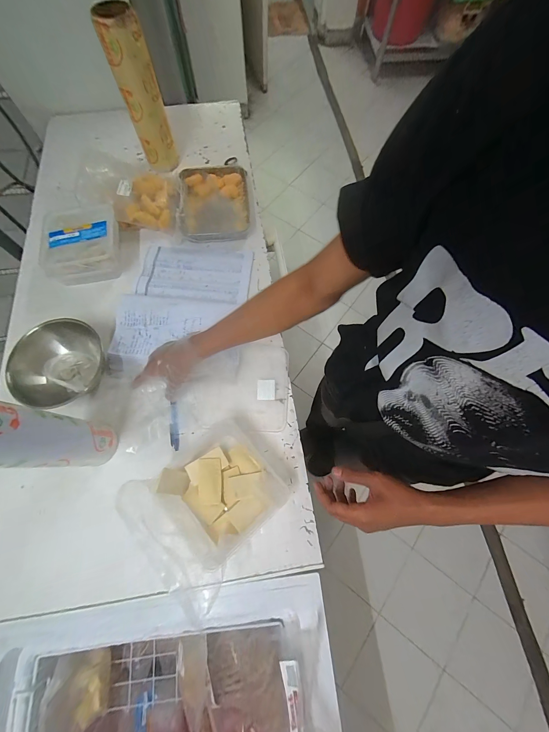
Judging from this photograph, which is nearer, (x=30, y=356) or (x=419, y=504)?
(x=419, y=504)

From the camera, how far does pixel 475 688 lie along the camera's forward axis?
1.069 metres

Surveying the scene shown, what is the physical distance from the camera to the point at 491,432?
0.860 ft

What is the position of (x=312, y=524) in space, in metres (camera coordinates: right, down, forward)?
(0.076, 0.315, 0.546)

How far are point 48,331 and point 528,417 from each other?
79.3 centimetres

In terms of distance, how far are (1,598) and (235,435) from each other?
511 millimetres

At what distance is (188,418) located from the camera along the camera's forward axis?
605mm

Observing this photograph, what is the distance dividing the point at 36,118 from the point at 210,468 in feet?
4.819

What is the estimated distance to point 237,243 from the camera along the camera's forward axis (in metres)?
0.772

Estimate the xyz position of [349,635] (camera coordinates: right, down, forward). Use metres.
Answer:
(0.312, 1.115, 1.142)

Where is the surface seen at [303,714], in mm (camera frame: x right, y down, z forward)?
(48, 571, 452)

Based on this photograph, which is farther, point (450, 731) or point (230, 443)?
point (450, 731)

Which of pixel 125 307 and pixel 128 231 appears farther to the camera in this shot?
pixel 128 231

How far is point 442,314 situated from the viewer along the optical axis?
23.8 cm

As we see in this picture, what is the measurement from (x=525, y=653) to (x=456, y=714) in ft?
1.168

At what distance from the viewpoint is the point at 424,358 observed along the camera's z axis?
31.6 centimetres

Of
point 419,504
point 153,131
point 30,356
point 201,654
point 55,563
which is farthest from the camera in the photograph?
point 153,131

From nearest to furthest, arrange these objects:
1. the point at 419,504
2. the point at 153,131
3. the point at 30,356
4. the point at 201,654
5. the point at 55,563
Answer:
the point at 419,504, the point at 55,563, the point at 30,356, the point at 201,654, the point at 153,131

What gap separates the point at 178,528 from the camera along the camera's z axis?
1.570 feet

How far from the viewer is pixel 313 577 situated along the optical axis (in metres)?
0.576

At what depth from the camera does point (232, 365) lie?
0.657 m

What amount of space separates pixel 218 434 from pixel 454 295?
502 mm

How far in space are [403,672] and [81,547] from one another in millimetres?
1373
